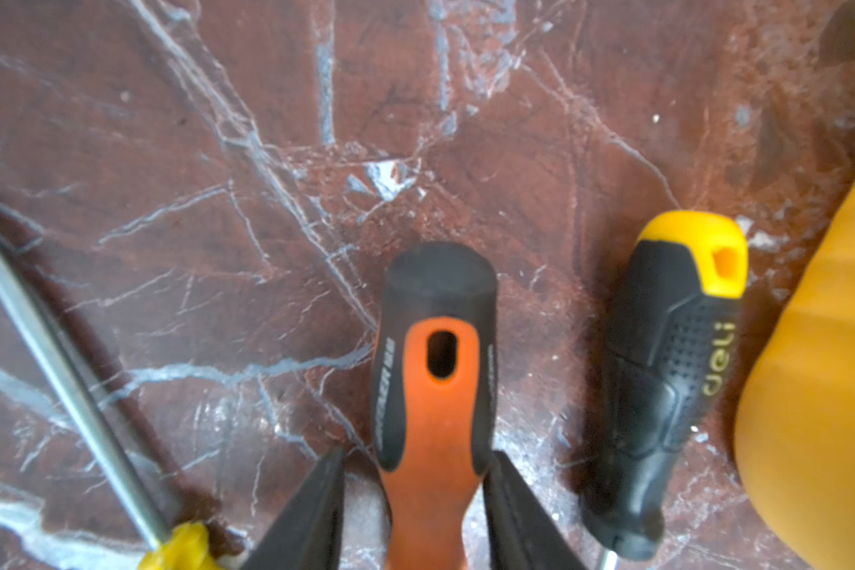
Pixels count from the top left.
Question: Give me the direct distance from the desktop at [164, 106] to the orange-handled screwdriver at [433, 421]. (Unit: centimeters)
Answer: About 9.4 centimeters

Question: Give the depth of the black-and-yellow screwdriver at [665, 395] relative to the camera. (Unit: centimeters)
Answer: About 8.2 centimeters

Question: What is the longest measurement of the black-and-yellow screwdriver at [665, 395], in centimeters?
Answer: About 8.6 centimeters

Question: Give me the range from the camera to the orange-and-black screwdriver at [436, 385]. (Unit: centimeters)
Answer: About 6.7 centimeters

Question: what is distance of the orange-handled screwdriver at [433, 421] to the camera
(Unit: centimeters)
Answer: About 6.8 centimeters

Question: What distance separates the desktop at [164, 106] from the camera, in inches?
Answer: About 3.3 inches

